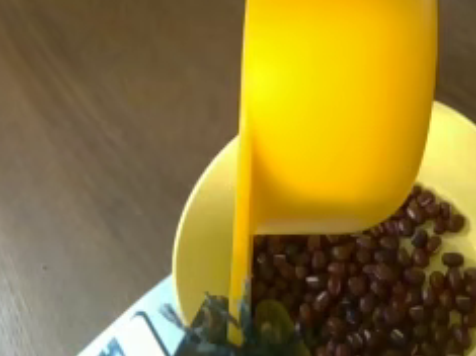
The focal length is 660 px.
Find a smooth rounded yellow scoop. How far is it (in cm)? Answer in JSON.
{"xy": [341, 19], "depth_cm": 10.3}
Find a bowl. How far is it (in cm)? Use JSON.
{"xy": [466, 172], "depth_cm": 23.9}
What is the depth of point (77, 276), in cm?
34.9
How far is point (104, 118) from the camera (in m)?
0.420
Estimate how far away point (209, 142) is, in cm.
37.8
